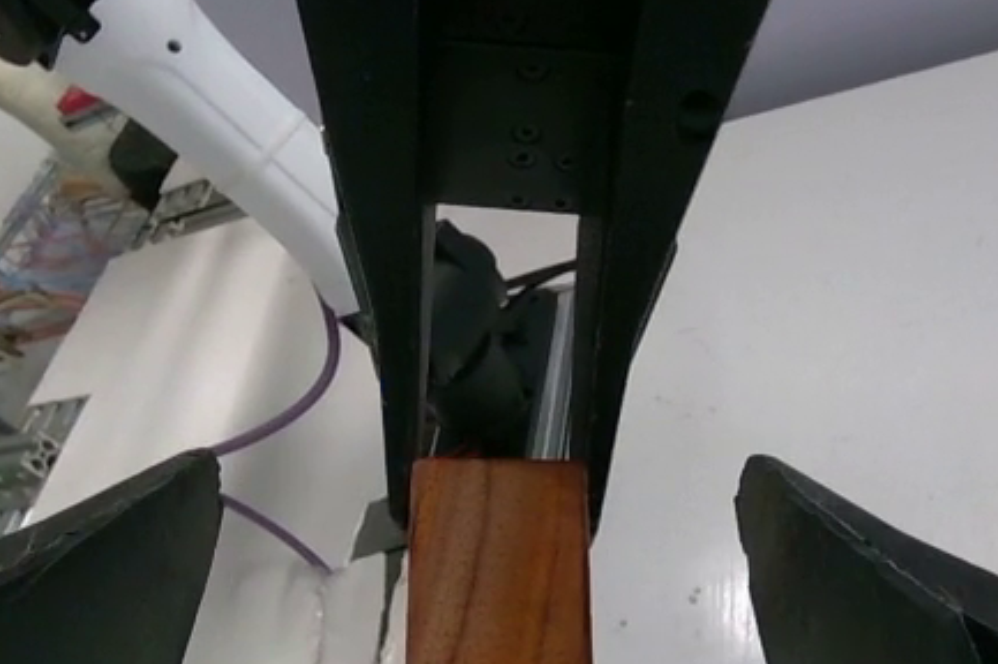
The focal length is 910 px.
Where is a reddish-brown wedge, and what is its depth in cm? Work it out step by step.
Pixel: (499, 526)
Edge pixels: (409, 591), (588, 591)
Span in the image = 588 - 409 = 179 px
True span ~ 2.8 cm
Depth = focal length * true span / span in the image = 910 * 2.8 / 179 = 14.2 cm
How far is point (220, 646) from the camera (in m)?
0.60
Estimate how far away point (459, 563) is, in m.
0.14
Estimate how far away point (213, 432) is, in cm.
74.2
